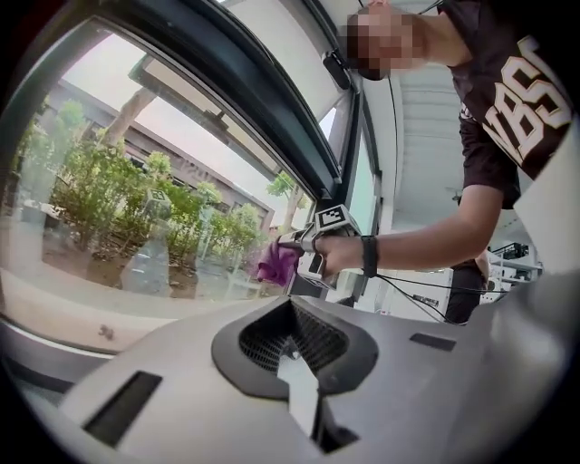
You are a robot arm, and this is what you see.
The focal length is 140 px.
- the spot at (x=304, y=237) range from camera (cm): 27
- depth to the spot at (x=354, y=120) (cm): 55
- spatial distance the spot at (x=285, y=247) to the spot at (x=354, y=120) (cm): 72
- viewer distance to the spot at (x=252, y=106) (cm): 21
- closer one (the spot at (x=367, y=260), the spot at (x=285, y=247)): spot at (x=367, y=260)
